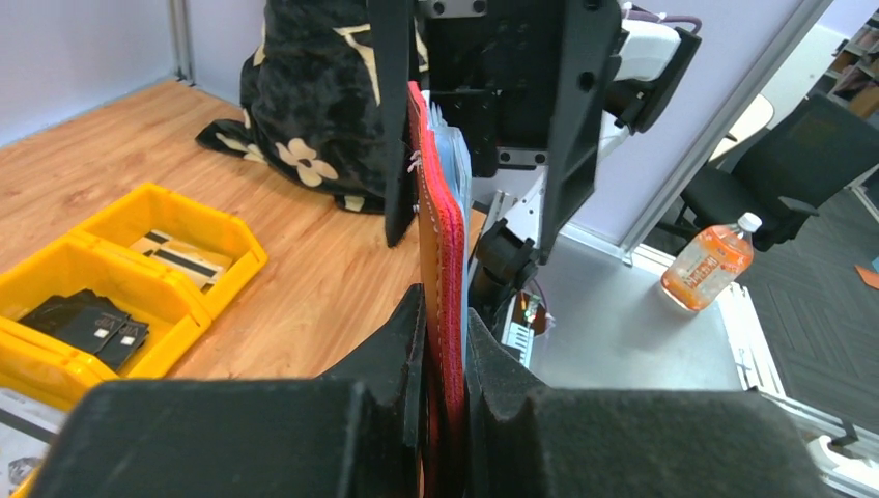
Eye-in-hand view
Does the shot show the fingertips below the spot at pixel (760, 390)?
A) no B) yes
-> A) no
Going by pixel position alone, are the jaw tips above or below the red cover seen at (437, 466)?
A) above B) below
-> A) above
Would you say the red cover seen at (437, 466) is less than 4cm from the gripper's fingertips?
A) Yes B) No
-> B) No
